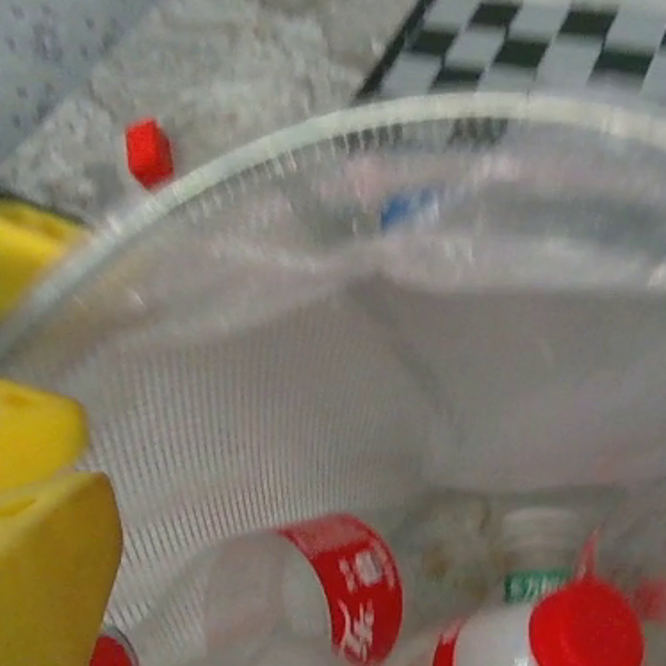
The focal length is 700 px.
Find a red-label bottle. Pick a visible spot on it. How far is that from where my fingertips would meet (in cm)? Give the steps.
Where the fingertips would meet: at (412, 502), depth ≈ 9.3 cm
Red-label bottle: at (344, 592), depth ≈ 28.1 cm
Ahead = object depth - fingertip depth = 28.1 - 9.3 = 18.8 cm
Right of the fingertips ≈ -2.6 cm
Down from the fingertips ≈ 10.8 cm
Distance = sqrt(ahead^2 + right^2 + down^2) = sqrt(18.8^2 + (-2.6)^2 + 10.8^2) = 21.8 cm
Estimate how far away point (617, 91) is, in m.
0.492
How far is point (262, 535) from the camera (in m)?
0.275
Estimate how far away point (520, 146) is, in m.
0.194
